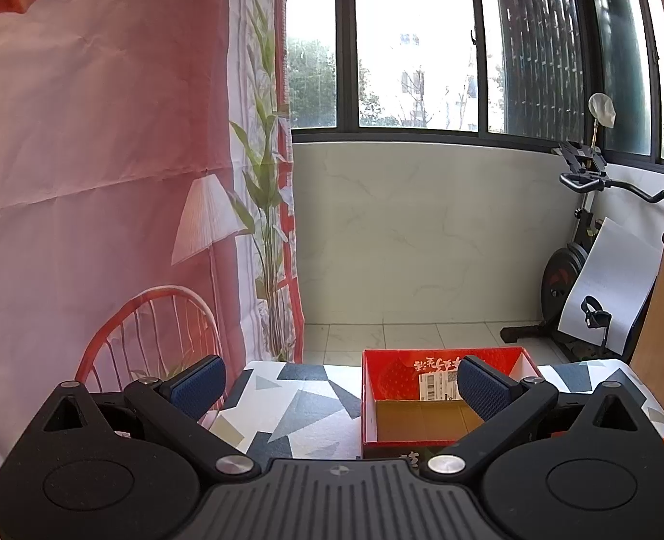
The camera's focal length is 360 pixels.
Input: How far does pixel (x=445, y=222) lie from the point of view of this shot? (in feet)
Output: about 6.0 ft
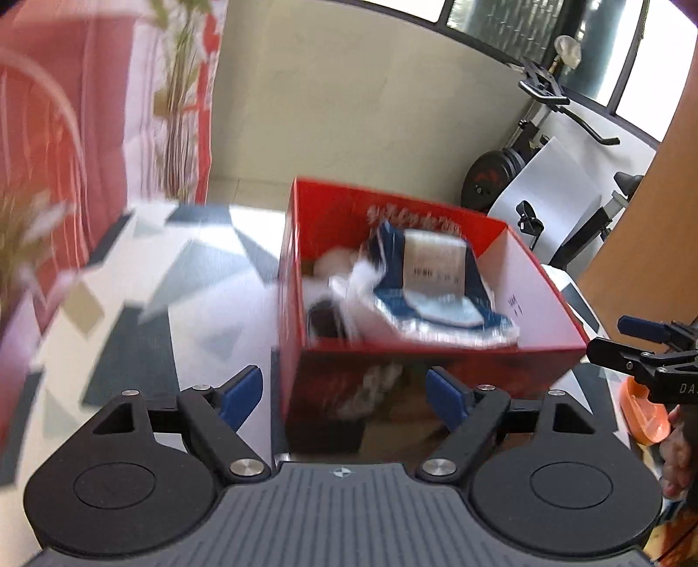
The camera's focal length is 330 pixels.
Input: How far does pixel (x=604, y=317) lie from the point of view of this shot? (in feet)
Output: about 1.9 ft
